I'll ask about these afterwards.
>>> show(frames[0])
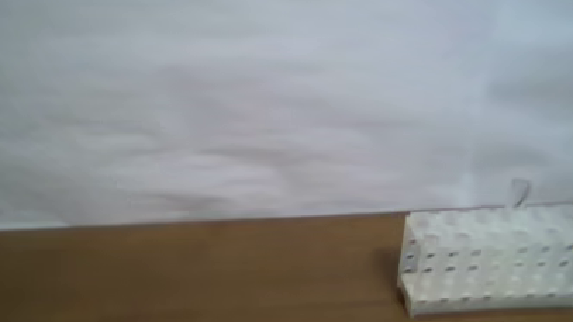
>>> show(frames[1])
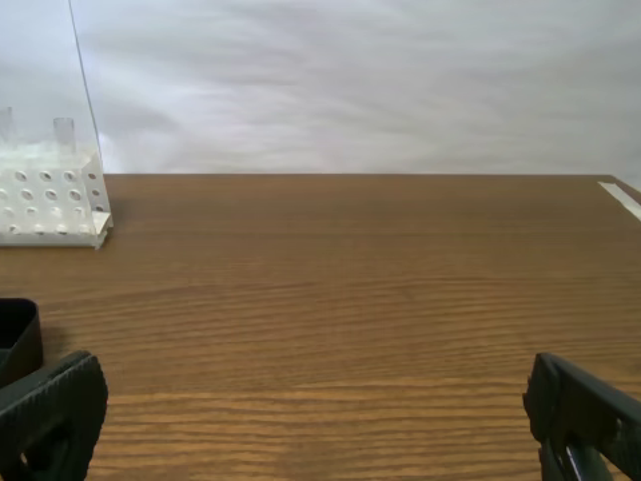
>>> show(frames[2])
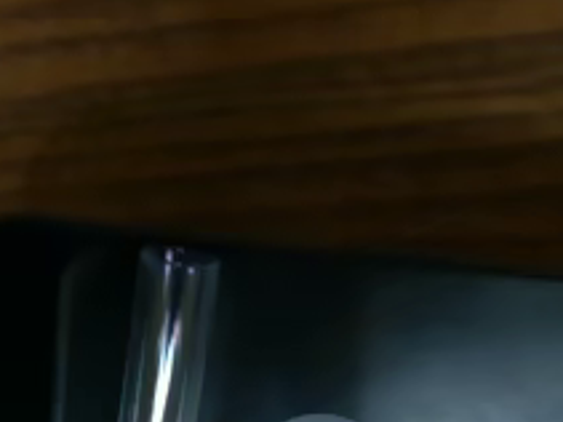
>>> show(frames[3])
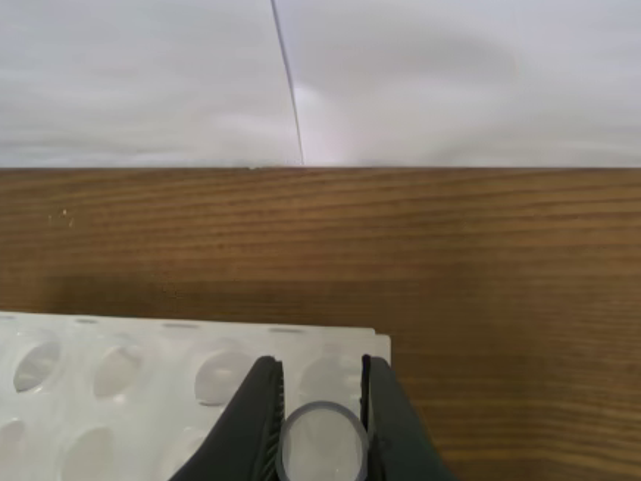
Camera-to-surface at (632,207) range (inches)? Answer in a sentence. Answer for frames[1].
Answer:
The surface at (632,207) sits 24.0 inches from the camera.
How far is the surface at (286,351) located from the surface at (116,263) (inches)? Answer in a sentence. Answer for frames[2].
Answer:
The 3D distance between the surface at (286,351) and the surface at (116,263) comes to 1.6 inches.
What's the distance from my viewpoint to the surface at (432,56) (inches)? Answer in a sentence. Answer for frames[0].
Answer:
Seen from the camera, the surface at (432,56) lies at a depth of 21.9 inches.
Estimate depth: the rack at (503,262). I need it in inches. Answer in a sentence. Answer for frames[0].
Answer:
The distance from the camera to the rack at (503,262) is 17.9 inches.
